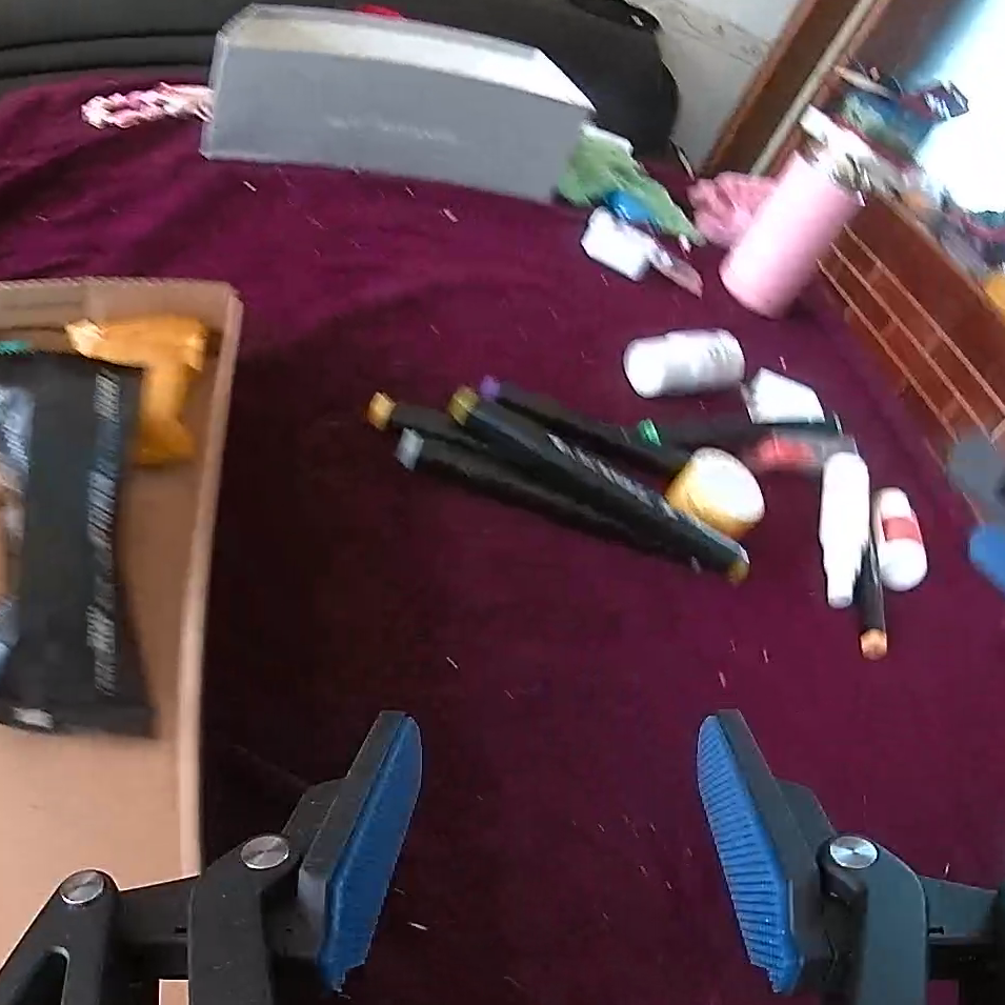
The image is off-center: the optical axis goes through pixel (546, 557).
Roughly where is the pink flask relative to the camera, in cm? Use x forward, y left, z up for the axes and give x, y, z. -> (45.6, -19.2, 26.7)
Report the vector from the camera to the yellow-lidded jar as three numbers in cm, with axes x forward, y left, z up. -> (28.9, -7.4, 3.4)
